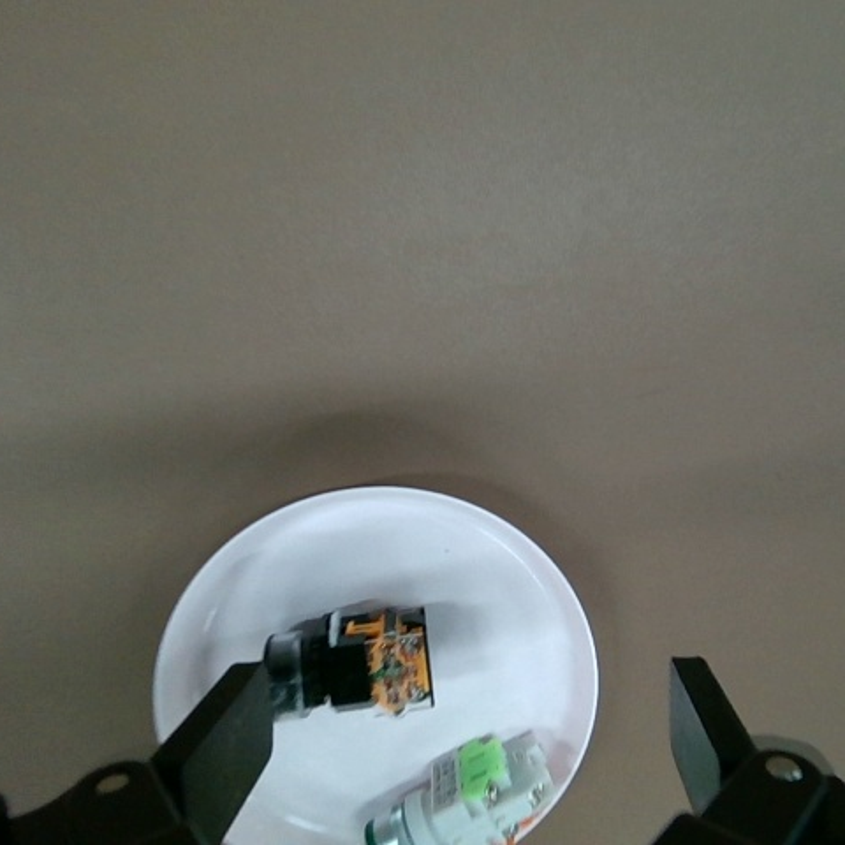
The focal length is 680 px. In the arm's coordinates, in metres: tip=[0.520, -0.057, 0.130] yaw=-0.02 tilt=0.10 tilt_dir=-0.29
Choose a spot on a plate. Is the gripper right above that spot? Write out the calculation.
Plate: pixel (513, 652)
Where the gripper would land: (456, 521)
Offset right in the image: about 0.023 m
Offset up in the image: about -0.064 m
Image right, in the arm's axes = (cos(yaw), sin(yaw)) = (cos(-0.02), sin(-0.02)) = (1.000, -0.020)
Image up, in the arm's axes = (-sin(yaw), cos(yaw)) = (0.020, 1.000)
Move = offset right * image right + offset up * image up = 0.023 * (1.000, -0.020) + (-0.064) * (0.020, 1.000) = (0.022, -0.064) m
Goal = tip + move = (0.520, -0.057) + (0.022, -0.064) = (0.542, -0.121) m
Length of the move = sqrt(0.022^2 + (-0.064)^2) = 0.068 m
Lined up (within 0.02 m)? 0.068 >= 0.02, so no
